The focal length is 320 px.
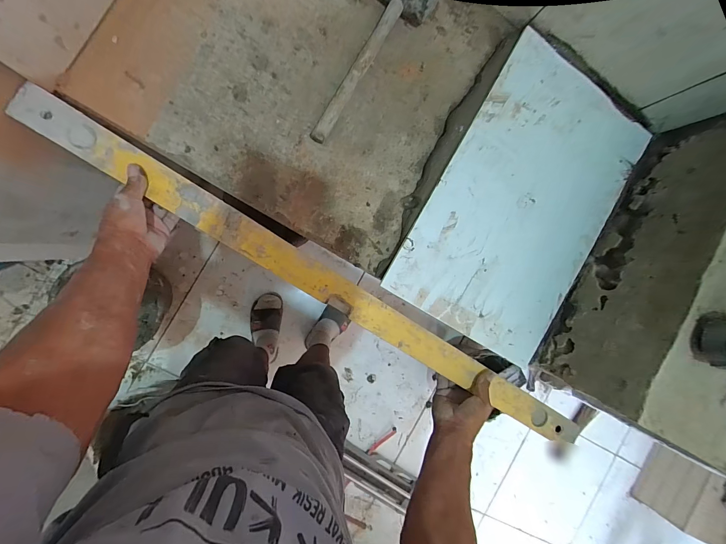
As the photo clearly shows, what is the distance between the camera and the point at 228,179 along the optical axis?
0.479 meters

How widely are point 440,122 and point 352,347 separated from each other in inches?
35.74

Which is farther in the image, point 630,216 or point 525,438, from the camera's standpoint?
point 525,438

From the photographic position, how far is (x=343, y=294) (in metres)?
0.490

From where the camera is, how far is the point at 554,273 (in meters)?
0.578

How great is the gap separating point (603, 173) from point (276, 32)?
606 millimetres

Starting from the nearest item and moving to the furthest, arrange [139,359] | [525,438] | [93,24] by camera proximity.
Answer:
[93,24]
[139,359]
[525,438]

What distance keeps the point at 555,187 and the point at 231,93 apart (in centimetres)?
55.4

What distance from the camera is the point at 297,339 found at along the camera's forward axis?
1203 mm

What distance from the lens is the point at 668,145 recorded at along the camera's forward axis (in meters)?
0.584

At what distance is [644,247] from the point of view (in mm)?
521

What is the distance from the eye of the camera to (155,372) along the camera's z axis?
3.639ft

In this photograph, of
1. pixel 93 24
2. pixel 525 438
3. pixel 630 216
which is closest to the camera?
pixel 93 24

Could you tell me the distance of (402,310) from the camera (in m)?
1.276

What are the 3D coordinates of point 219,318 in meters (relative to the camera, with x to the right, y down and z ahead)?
(-0.505, 0.164, 1.127)

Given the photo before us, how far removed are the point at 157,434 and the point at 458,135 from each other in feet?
1.937

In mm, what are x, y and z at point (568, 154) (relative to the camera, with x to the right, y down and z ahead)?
(367, -211, 574)

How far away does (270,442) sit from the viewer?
34.3 centimetres

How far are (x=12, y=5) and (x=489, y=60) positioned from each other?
0.624 meters

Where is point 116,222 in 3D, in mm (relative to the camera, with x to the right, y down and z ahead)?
(-289, -58, 377)

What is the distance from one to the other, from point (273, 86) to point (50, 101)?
0.280 m

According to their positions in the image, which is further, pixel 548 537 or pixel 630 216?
pixel 548 537

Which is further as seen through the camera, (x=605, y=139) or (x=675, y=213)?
(x=605, y=139)
